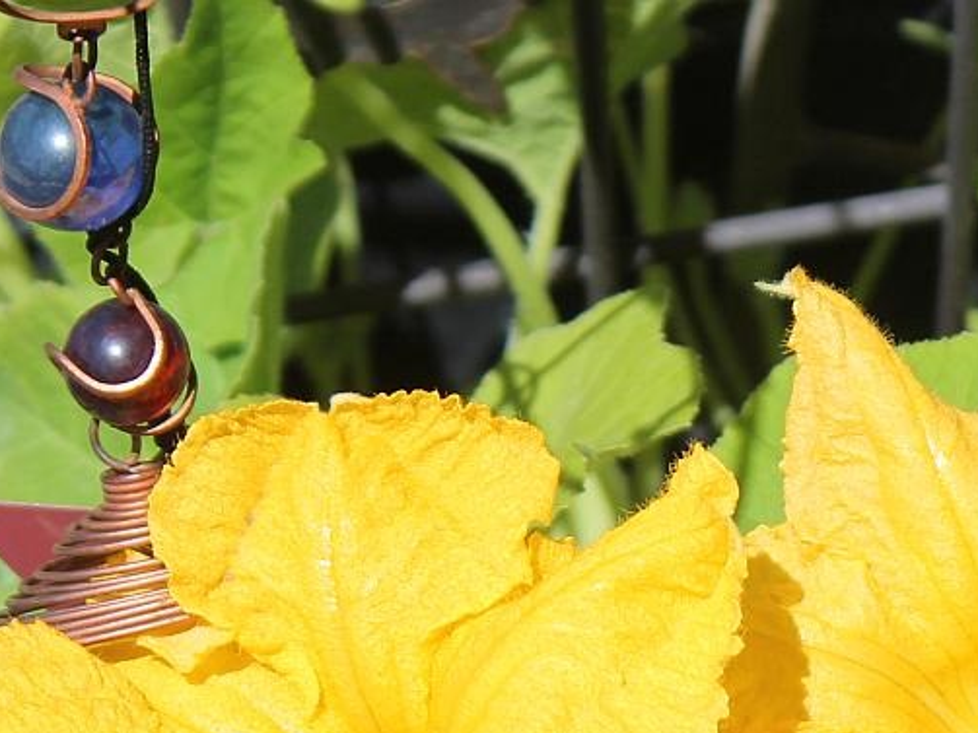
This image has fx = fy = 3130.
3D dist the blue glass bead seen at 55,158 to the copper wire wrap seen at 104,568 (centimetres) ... 6.0
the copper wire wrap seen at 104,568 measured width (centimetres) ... 2.9
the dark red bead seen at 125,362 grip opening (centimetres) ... 1.9
